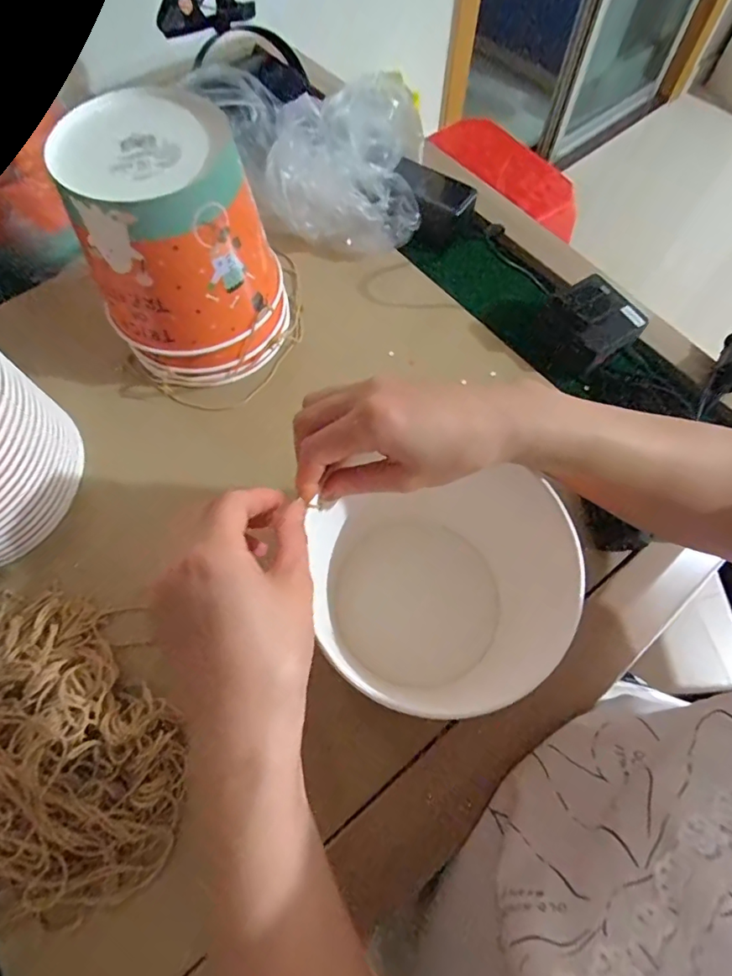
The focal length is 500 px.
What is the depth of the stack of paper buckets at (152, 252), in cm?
43.5
